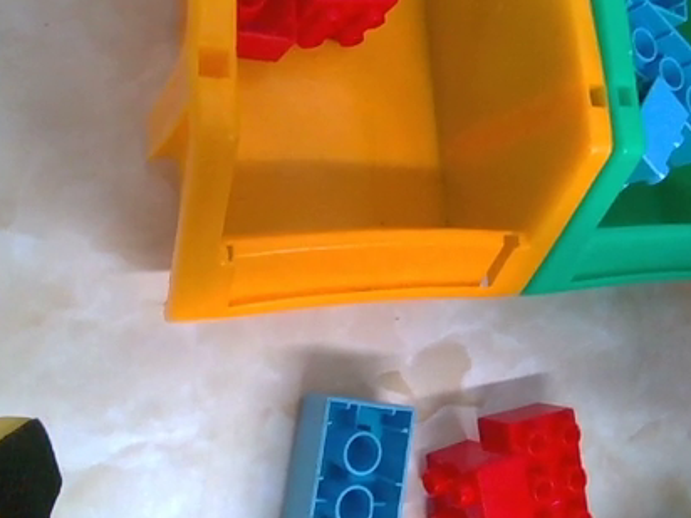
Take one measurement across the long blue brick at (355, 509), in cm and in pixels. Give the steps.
Physical size: about 3.7 cm
Opposite edges: (284, 500), (402, 516)
Apparent size = sqrt((402 - 284)^2 + (516 - 500)^2) = 119 px
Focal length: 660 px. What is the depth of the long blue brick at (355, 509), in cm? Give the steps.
Distance = focal length * physical size / apparent size = 660 * 3.7 / 119 = 20.5 cm
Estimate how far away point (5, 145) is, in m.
0.192
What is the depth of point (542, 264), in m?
0.221
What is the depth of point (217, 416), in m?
0.208
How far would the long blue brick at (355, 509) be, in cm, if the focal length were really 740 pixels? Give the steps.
Distance = focal length * physical size / apparent size = 740 * 3.7 / 119 = 23.0 cm
